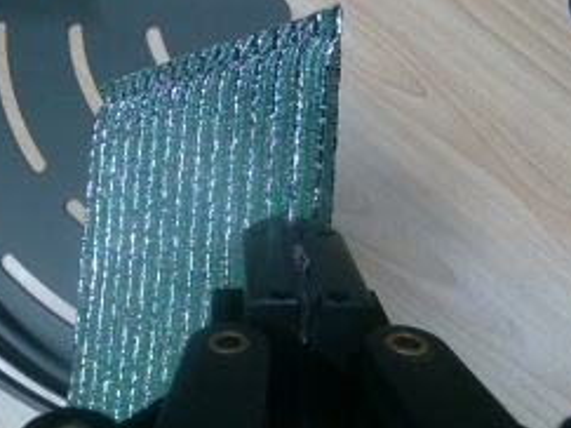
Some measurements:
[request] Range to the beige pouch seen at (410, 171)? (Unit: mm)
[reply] This image doesn't seem to have a beige pouch in it.
[request] pouch visible? Return a boolean.
[reply] true
[request] In this photo, does pixel (440, 311) lie less than 100 mm from the point the shot was taken from? Return a boolean.
[reply] false
[request] quick q: pixel (78, 5) under 170 mm from the cam? Return a boolean.
[reply] false
